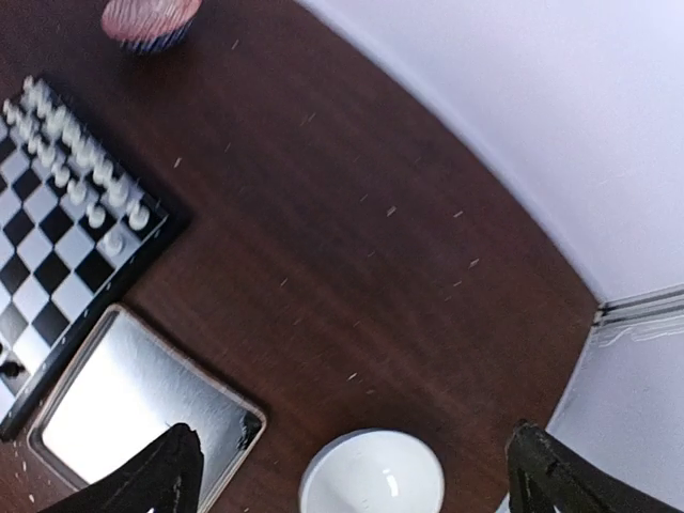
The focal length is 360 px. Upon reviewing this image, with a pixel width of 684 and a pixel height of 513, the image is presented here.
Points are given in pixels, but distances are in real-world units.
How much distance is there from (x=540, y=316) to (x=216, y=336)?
374 millimetres

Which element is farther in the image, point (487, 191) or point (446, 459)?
point (487, 191)

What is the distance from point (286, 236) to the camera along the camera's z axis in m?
0.339

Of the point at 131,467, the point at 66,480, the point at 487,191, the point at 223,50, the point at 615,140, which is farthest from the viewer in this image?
the point at 487,191

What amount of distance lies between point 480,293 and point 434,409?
0.455 ft

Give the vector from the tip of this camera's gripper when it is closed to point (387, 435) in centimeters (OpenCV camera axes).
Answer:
(2.9, 8.5, 16.3)

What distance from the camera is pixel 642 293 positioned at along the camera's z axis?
1.379 ft

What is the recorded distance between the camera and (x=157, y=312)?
28.4 cm

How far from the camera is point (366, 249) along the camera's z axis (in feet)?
1.179

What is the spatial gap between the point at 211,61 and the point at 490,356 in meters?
0.465

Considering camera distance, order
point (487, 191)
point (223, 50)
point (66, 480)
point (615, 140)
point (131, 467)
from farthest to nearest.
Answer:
point (487, 191) → point (223, 50) → point (615, 140) → point (66, 480) → point (131, 467)

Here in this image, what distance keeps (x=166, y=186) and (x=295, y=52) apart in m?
0.234

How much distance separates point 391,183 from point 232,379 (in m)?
0.257

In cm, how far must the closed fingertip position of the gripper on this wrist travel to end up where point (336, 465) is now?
20.4

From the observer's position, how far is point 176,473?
0.258ft

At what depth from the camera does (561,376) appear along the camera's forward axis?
39.8 cm

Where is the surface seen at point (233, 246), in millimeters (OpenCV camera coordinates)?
(-104, -7, 321)

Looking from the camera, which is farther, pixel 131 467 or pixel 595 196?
pixel 595 196

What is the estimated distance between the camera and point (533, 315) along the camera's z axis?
406 mm

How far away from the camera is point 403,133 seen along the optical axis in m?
0.416

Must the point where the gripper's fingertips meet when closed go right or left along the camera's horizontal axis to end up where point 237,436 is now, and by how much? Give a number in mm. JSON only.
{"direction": "left", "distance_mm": 96}

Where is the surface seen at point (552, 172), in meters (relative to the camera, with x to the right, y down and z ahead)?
(0.267, -0.106, 0.415)

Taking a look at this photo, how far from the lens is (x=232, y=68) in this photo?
371 millimetres

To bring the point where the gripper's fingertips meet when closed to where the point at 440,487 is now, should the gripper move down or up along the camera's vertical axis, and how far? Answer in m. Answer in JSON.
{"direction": "down", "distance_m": 0.138}

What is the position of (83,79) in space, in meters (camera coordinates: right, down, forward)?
(-0.307, -0.203, 0.312)

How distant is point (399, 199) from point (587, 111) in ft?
0.803

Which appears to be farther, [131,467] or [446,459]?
[446,459]
